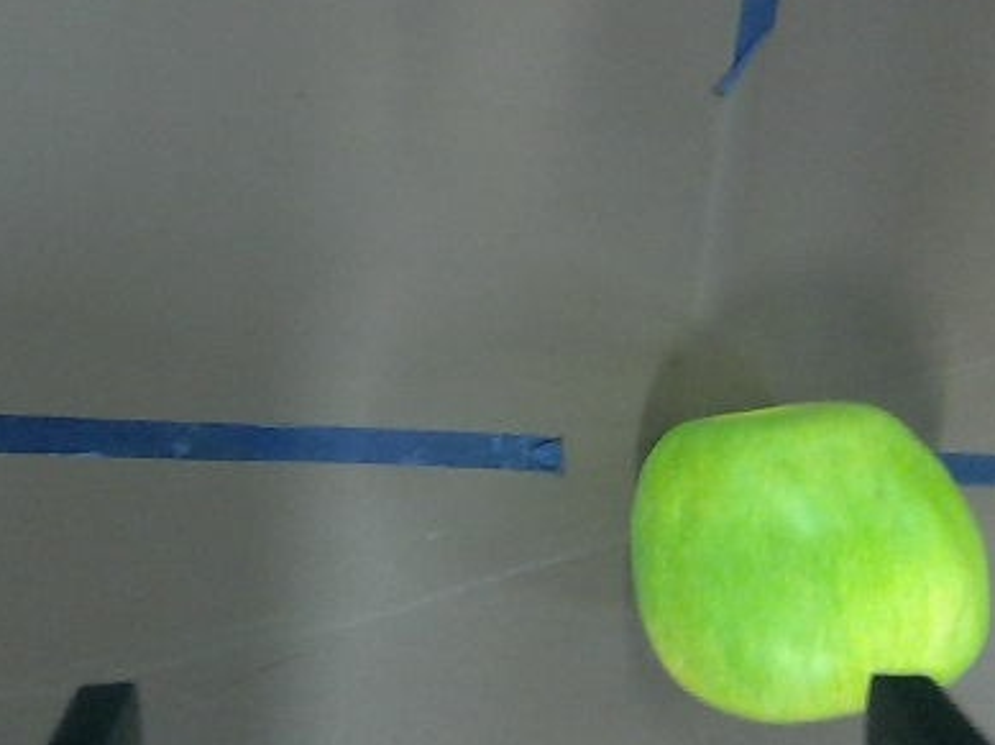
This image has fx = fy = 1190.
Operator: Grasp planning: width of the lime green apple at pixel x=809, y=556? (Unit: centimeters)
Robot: Approximately 8.5 centimeters.
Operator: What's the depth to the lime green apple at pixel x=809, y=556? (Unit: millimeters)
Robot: Approximately 280 millimeters.
